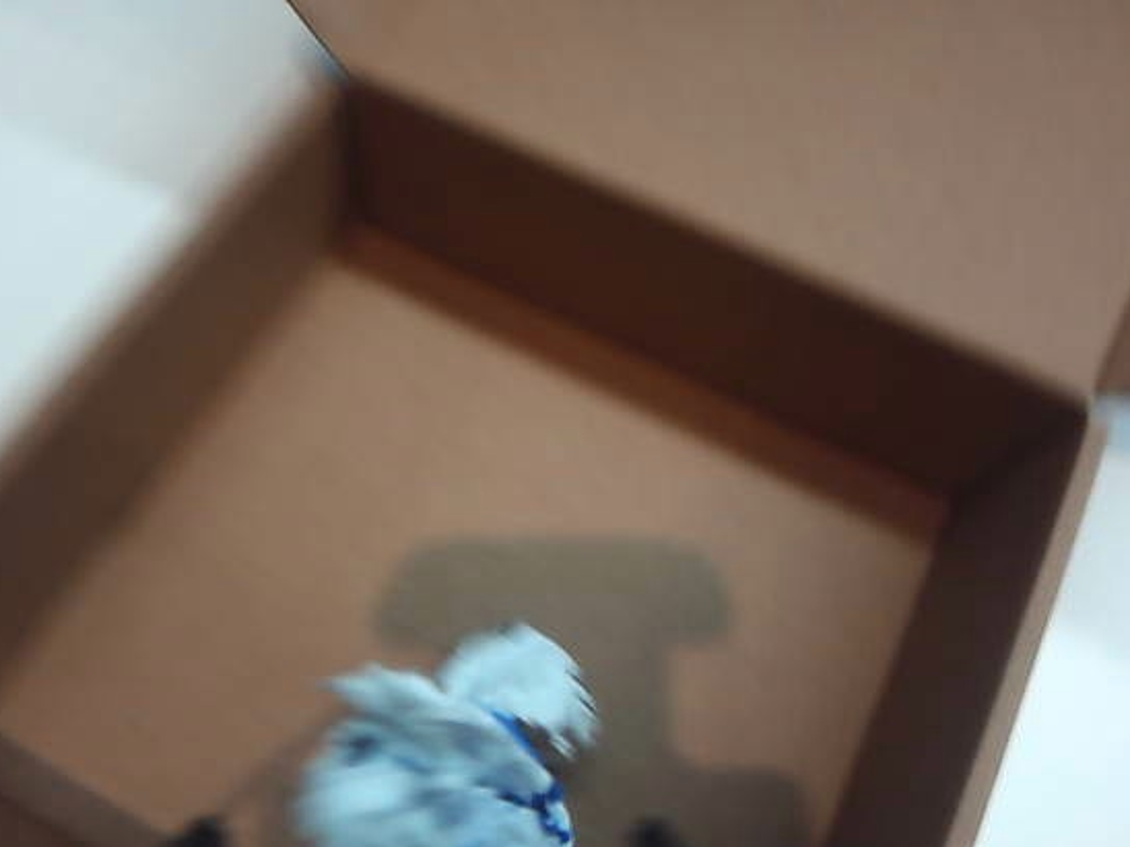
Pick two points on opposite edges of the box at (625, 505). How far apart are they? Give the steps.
Physical span ≈ 20.6 cm
Edge pixels: (128, 317), (1030, 660)
Span in pixels = √((1030 - 128)² + (660 - 317)²) = 965 px
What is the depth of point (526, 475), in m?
0.258
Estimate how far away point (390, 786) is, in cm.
10.2
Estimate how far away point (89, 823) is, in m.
0.222
